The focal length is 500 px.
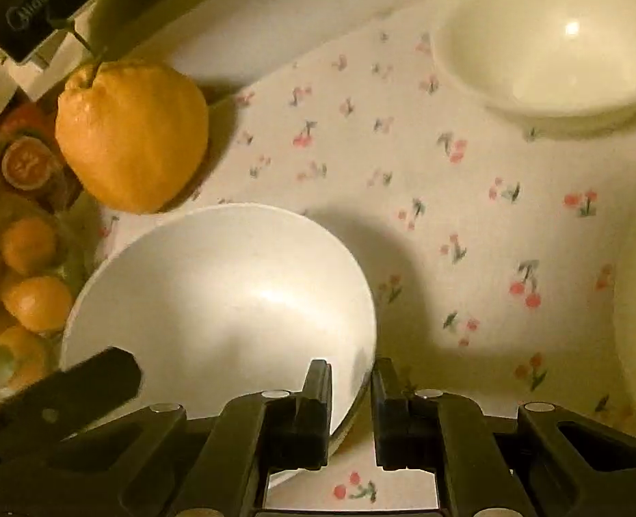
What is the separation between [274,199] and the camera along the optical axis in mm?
269

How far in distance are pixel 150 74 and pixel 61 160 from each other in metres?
0.11

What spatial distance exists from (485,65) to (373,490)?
0.624ft

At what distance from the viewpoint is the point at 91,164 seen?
267mm

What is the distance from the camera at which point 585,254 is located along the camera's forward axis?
173mm

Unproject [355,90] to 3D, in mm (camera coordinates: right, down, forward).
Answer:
(21, -95, 279)

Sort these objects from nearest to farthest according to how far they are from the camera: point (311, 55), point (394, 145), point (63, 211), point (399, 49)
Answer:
point (394, 145) < point (399, 49) < point (311, 55) < point (63, 211)

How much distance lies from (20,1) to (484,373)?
12.03 inches

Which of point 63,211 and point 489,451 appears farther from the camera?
point 63,211

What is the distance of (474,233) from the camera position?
0.661ft

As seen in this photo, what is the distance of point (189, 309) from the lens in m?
0.20

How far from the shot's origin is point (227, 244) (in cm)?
19.3

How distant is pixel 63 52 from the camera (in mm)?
366

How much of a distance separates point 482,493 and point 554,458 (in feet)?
0.05

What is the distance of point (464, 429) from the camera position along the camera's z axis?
81mm

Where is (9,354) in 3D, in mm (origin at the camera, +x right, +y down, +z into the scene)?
(-193, 60, 272)

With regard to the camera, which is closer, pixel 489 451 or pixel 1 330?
pixel 489 451

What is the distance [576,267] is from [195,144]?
8.58 inches

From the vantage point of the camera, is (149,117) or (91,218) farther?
(91,218)

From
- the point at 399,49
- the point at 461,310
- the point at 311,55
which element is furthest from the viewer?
the point at 311,55

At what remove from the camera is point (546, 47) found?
22.2cm

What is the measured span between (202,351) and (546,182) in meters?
0.16

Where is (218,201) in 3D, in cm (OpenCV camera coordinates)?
(-5.8, -3.3, 29.2)
